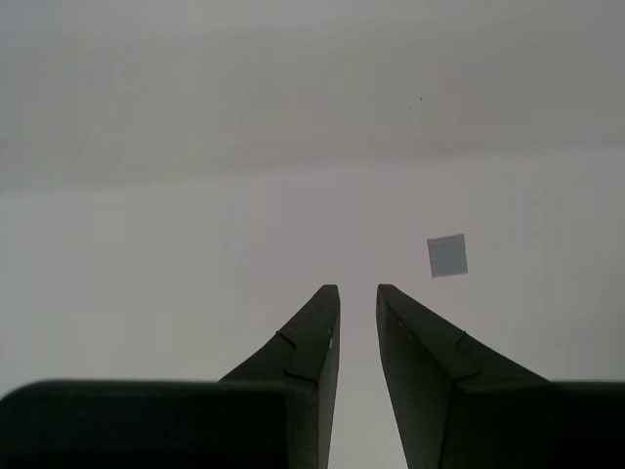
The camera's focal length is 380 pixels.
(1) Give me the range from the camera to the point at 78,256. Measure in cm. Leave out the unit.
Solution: 24.1
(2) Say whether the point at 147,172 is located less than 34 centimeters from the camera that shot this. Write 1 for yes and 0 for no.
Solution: 1
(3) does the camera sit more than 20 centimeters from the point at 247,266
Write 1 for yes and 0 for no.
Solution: 1
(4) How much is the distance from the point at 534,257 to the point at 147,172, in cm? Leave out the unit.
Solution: 24.7
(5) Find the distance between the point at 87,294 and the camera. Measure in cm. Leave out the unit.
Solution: 24.1
